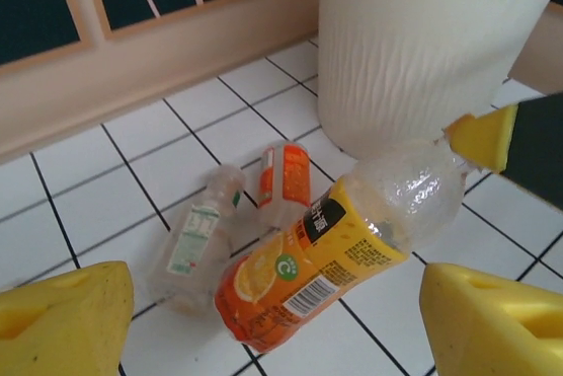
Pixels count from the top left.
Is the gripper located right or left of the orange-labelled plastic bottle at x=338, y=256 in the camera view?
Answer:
left
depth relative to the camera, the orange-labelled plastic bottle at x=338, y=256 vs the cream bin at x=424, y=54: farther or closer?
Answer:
closer
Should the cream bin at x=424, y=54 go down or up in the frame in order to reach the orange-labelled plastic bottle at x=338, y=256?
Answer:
down
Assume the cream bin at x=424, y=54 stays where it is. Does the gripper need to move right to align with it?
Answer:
yes
